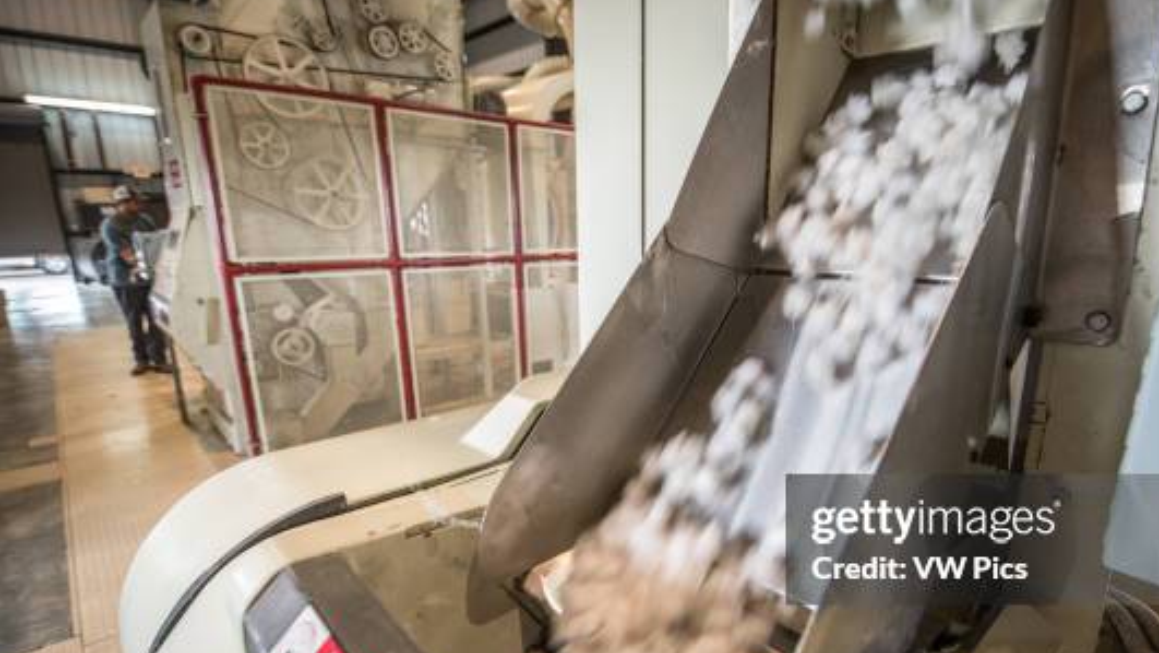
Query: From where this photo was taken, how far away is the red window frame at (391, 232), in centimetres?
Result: about 431.0 cm
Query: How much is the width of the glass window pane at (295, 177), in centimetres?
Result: about 101.9 cm
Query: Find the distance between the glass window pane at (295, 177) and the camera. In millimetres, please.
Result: about 3991 mm
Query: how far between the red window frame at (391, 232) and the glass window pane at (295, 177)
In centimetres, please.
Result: about 55.0 cm
